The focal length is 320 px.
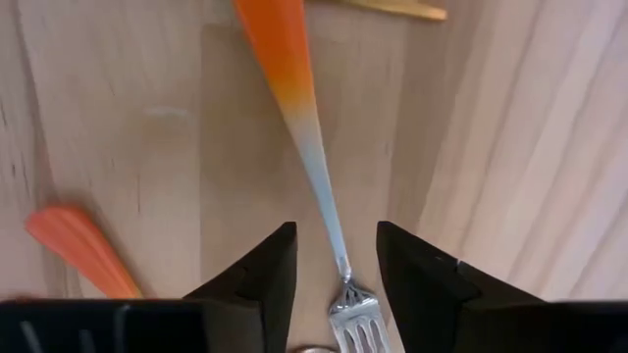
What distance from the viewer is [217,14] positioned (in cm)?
9.4

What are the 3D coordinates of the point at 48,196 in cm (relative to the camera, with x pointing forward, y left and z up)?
(10.4, 8.7, -0.6)

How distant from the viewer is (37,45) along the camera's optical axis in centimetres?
8.8

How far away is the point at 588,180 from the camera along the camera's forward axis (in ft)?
0.513

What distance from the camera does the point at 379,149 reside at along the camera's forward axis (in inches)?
4.88

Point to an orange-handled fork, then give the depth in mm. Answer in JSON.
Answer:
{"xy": [298, 117], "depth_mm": 110}

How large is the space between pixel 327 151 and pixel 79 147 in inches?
3.23

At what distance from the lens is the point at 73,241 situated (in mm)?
109

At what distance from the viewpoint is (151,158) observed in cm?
10.7

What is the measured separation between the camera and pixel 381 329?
0.540ft

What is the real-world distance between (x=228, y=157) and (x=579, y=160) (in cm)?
16.1

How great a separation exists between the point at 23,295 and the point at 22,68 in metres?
0.083

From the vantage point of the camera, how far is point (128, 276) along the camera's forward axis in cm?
12.2

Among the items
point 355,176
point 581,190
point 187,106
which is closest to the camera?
point 187,106

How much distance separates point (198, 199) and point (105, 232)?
3.5 centimetres

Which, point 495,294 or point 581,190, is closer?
point 495,294

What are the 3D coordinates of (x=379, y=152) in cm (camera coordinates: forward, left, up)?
(12.5, -2.6, 1.0)

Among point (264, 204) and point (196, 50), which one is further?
point (264, 204)
